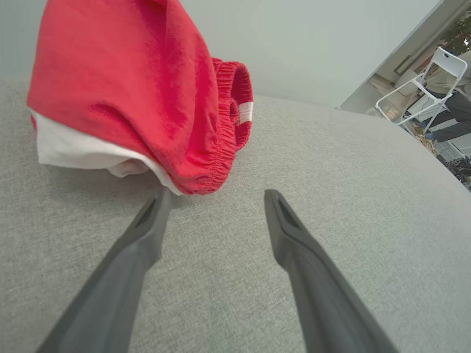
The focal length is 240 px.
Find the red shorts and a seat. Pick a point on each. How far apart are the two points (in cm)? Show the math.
Red shorts: at (139, 93), depth: about 12.0 cm
Seat: at (335, 220), depth: about 23.1 cm
Offset across the image: about 18.0 cm
Depth offset = 23.1 - 12.0 = 11.1 cm
Total distance = sqrt(offset across the image^2 + depth offset^2) = sqrt(18.0^2 + 11.1^2) = 21.1 cm
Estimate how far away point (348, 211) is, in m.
0.253
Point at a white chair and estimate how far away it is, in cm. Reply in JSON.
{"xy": [445, 61], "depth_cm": 200.9}
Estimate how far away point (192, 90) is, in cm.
12.8
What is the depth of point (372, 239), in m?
0.239
